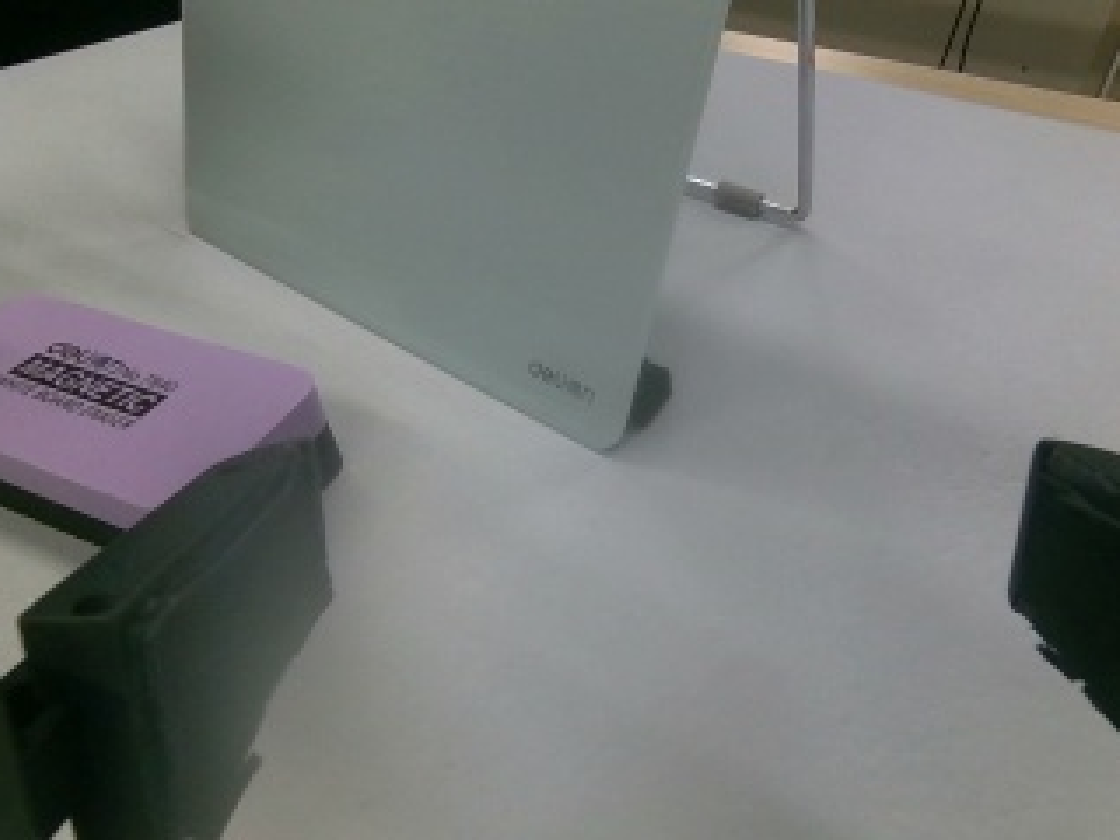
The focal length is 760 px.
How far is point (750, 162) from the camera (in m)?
0.34
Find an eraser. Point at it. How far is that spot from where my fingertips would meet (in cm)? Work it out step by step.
Where the fingertips would meet: pixel (657, 463), depth ≈ 11.2 cm
Eraser: pixel (64, 411), depth ≈ 17.6 cm
Forward = object depth - fingertip depth = 17.6 - 11.2 = 6.4 cm
Right of the fingertips ≈ -13.3 cm
Down from the fingertips ≈ -0.8 cm
Distance = √(forward² + right² + down²) = √(6.4² + (-13.3)² + (-0.8)²) = 14.8 cm
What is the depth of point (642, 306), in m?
0.18
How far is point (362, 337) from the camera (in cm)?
24.3
